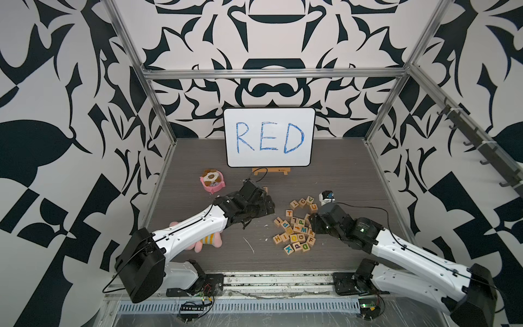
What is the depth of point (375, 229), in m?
0.55
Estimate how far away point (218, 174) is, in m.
1.00
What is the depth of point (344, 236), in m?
0.58
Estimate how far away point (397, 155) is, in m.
1.02
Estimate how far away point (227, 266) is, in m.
0.80
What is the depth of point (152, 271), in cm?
39.9
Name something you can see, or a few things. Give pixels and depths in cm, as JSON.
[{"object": "wooden block letter D", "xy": [305, 247], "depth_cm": 81.5}, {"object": "wooden block letter I", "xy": [284, 237], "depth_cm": 84.2}, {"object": "white dry-erase board", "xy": [254, 136], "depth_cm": 97.1}, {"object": "wooden block letter F", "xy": [310, 240], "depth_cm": 83.3}, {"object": "wooden block letter V", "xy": [309, 200], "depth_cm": 94.8}, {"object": "wooden block letter H", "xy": [277, 238], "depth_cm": 84.0}]
